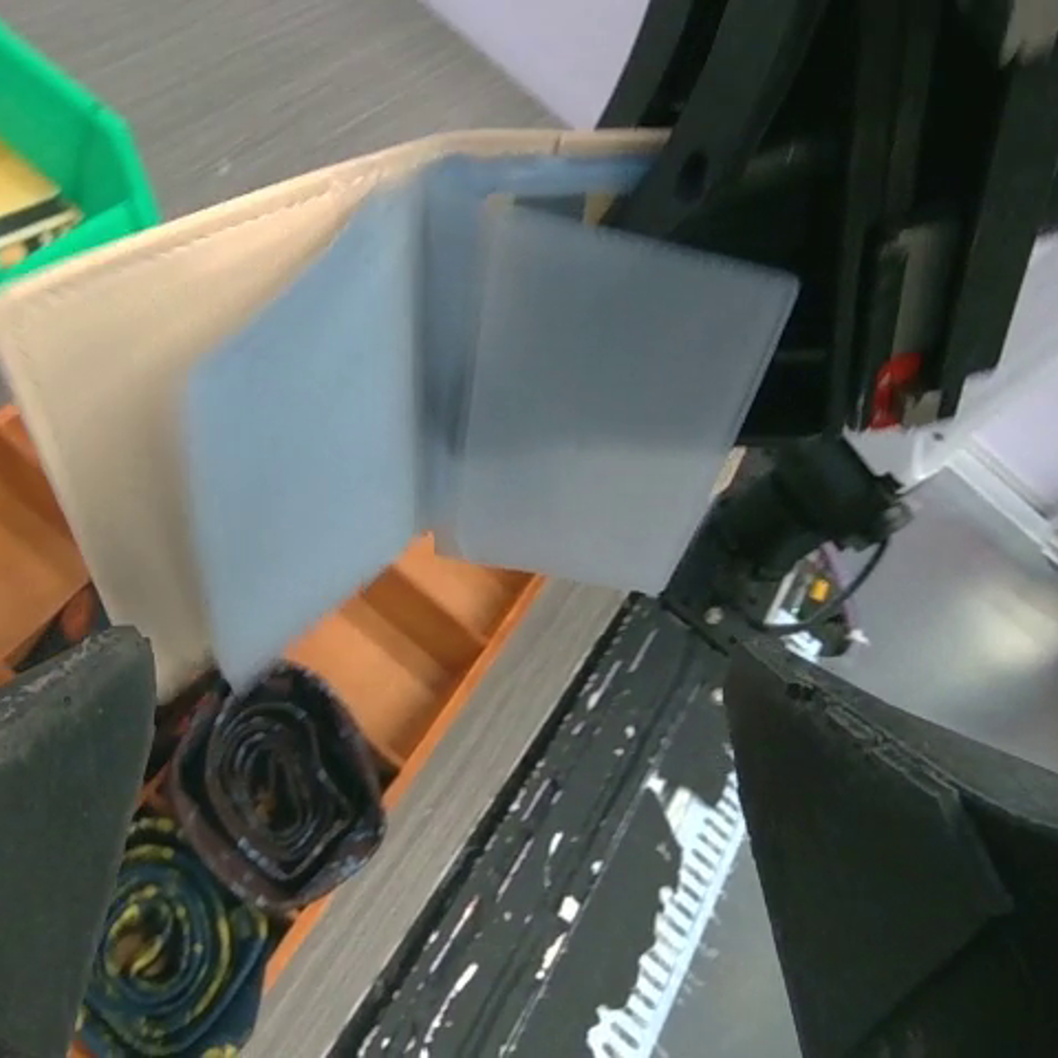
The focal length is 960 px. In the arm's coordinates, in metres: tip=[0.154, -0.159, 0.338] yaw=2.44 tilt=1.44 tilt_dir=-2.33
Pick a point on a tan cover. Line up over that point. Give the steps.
Tan cover: at (111, 320)
Where the gripper would land: (157, 938)
Gap right in the image ≈ -0.056 m
Gap up in the image ≈ 0.037 m
Image right, in the arm's axes = (cos(yaw), sin(yaw)) = (cos(2.44), sin(2.44)) = (-0.764, 0.645)
Image up, in the arm's axes = (-sin(yaw), cos(yaw)) = (-0.645, -0.764)
Move = gap right × image right + gap up × image up = -0.056 × (-0.764, 0.645) + 0.037 × (-0.645, -0.764) = (0.019, -0.064) m
Goal = tip + move = (0.154, -0.159) + (0.019, -0.064) = (0.173, -0.223) m
Length of the move = √(0.019² + (-0.064)²) = 0.067 m
Lined up to begin with (within 0.02 m)? 0.067 ≥ 0.02, so no
